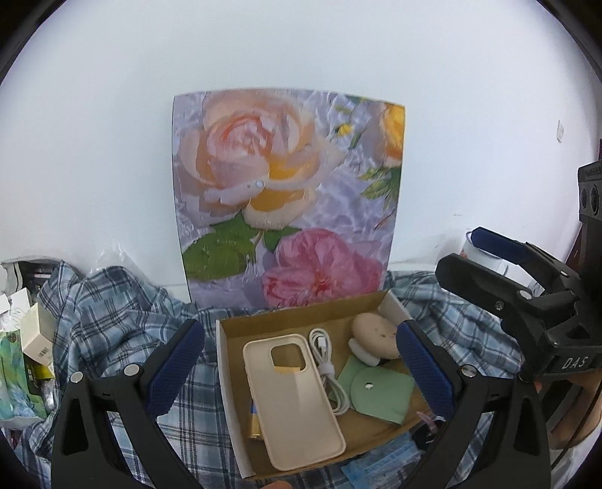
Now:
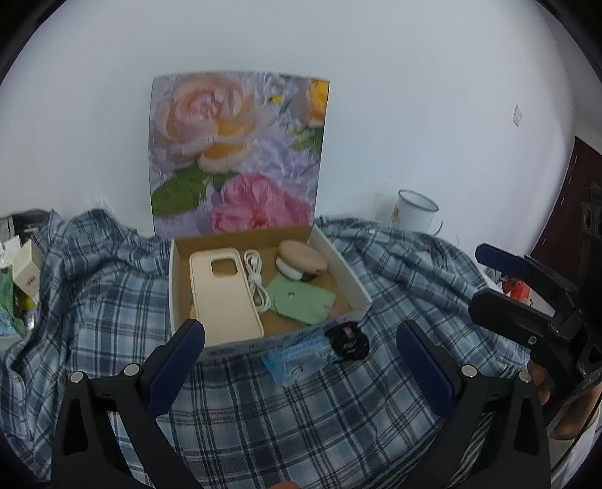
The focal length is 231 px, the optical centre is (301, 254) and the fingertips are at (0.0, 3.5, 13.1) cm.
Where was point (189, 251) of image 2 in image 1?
[239, 334]
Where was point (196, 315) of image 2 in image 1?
[260, 425]
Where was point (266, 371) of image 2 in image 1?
[345, 478]
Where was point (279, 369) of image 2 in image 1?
[363, 482]
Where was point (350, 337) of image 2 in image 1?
[434, 432]
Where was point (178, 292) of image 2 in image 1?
[231, 389]
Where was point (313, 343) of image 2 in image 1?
[401, 452]
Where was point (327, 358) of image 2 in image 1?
[412, 462]
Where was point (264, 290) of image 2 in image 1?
[339, 386]
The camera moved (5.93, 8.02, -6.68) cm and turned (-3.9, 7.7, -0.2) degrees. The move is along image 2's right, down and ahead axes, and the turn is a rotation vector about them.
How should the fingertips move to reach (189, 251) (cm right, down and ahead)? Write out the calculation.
Match in image 1: (239, 334)
Lens distortion: small
With the camera's turn undone = (239, 334) rotated by (3.9, -7.7, 0.2) degrees = (206, 320)
Shift in y = 320 - 251 = 69 px
Pixels from centre = 320 - 254 = 66 px
Depth = (focal length × move down - pixels from centre × move ahead) / shift = (231 × 8.02 - 66 × (-6.68)) / 69 = (1852.62 - (-440.88)) / 69 = 2293.5 / 69 = 33.2 cm
Right of the camera ≈ -17.6 cm
Down from the camera ≈ -0.5 cm
From the fingertips = (right, down, depth) - fingertips = (-17.6, -0.5, 33.2) - (0.0, 3.5, 13.1) = (-17.6, -4.0, 20.1) cm
If I closed now, would that point be between the fingertips? no
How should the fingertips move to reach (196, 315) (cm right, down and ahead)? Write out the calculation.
Match in image 1: (260, 425)
Lens distortion: too large to triangulate
Depth ≈ 23.7 cm
Right of the camera ≈ -11.9 cm
Down from the camera ≈ 7.0 cm
From the fingertips = (right, down, depth) - fingertips = (-11.9, 7.0, 23.7) - (0.0, 3.5, 13.1) = (-11.9, 3.5, 10.6) cm
If I closed now, would that point be between the fingertips? no
